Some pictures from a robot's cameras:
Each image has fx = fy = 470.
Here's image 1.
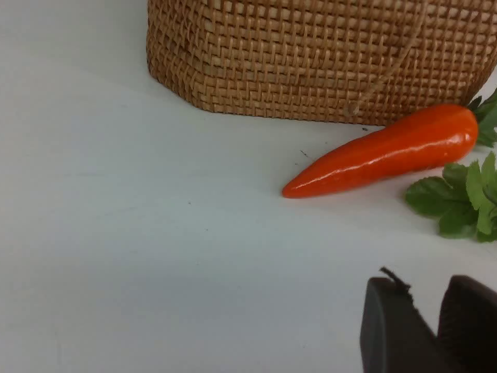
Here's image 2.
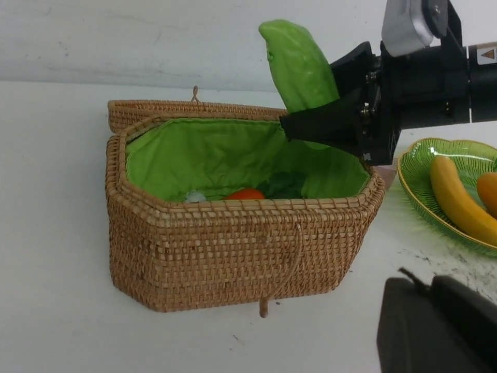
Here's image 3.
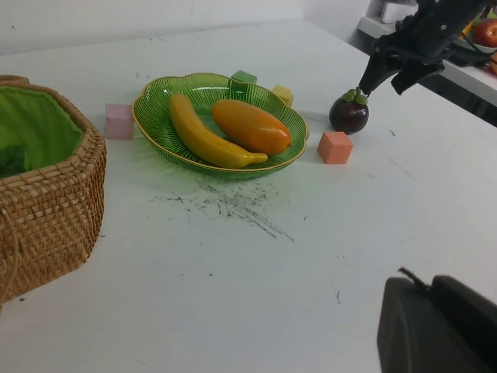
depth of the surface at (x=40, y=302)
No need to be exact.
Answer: The distance between the camera and the surface at (x=40, y=302) comes out to 42 centimeters.
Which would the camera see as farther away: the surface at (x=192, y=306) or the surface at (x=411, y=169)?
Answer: Looking at the surface at (x=192, y=306) and the surface at (x=411, y=169), the one further back is the surface at (x=411, y=169).
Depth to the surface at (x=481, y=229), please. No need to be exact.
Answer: Seen from the camera, the surface at (x=481, y=229) lies at a depth of 66 centimeters.
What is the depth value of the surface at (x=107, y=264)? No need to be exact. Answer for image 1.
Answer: The distance from the camera to the surface at (x=107, y=264) is 22 centimeters.
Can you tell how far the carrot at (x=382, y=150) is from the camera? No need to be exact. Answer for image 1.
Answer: In camera coordinates, the carrot at (x=382, y=150) has a depth of 29 centimeters.
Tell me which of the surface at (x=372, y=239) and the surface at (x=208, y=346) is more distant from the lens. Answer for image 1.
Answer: As for the surface at (x=372, y=239) and the surface at (x=208, y=346), the farther away is the surface at (x=372, y=239).
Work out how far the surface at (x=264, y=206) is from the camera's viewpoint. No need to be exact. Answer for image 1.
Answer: The distance from the camera to the surface at (x=264, y=206) is 27 centimeters.
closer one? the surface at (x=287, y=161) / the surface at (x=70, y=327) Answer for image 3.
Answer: Depth-wise, of the surface at (x=287, y=161) and the surface at (x=70, y=327), the nearer is the surface at (x=70, y=327).
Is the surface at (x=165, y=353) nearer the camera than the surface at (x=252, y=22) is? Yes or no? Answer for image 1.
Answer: yes
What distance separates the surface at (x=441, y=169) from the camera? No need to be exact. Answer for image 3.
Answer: The camera sees the surface at (x=441, y=169) at a depth of 76 centimeters.
